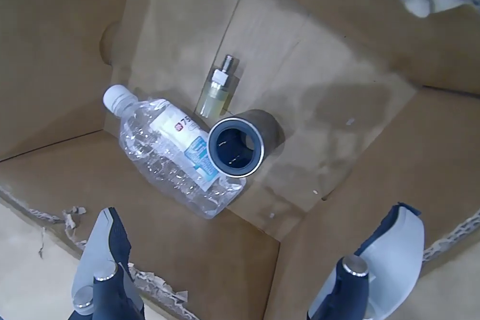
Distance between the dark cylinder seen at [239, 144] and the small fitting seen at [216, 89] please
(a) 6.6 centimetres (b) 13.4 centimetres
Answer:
a
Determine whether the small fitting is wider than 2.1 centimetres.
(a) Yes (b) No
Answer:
a
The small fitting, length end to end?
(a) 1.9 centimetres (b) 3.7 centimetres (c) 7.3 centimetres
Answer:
c
